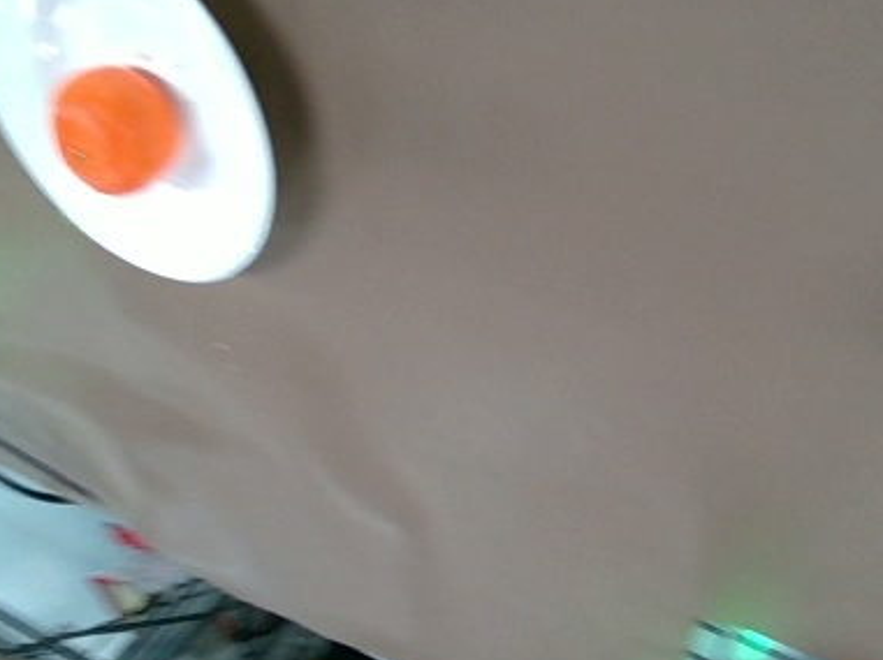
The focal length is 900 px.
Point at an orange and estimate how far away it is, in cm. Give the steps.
Position in the image: (119, 126)
Opposite edges: (111, 65), (125, 192)
Size in the image = √((125 - 111)² + (192 - 65)²) = 128 px
Physical size ≈ 7.1 cm
Distance = focal length · physical size / size in the image = 900 · 7.1 / 128 = 49.9 cm
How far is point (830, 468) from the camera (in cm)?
48.4
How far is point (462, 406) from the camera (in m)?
0.60
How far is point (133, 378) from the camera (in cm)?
78.0
